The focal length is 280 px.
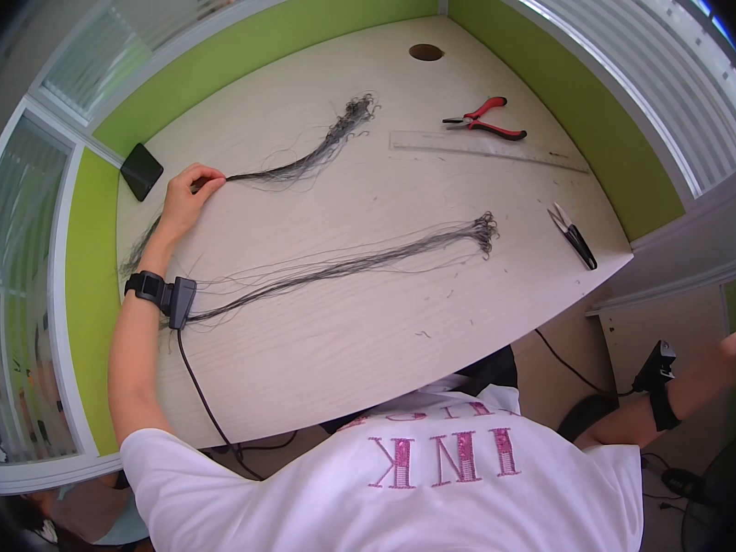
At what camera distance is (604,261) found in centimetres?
28.3

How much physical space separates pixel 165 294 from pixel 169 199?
125 mm

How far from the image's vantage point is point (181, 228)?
309 millimetres

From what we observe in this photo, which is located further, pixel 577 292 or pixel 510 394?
pixel 510 394

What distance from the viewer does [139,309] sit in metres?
0.25

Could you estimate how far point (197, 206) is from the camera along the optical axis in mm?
333

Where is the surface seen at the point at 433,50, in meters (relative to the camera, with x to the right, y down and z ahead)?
(0.119, -0.401, 0.375)

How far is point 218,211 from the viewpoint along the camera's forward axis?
1.159ft

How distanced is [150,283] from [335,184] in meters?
0.27

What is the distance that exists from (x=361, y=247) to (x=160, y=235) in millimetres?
262

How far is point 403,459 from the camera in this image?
0.21 metres

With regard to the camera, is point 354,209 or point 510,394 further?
point 510,394

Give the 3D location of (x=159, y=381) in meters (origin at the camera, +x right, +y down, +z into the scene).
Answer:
(-0.312, 0.161, 0.318)

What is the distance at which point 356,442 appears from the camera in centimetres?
22.6

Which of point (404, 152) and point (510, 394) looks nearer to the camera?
point (404, 152)

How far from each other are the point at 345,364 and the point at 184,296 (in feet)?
0.74

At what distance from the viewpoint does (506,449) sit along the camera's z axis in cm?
19.0

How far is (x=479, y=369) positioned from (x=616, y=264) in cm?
28.9

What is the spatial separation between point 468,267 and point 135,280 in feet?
1.32

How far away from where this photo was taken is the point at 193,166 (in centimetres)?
32.4

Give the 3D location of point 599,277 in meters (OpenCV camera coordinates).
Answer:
(0.310, 0.004, 0.284)
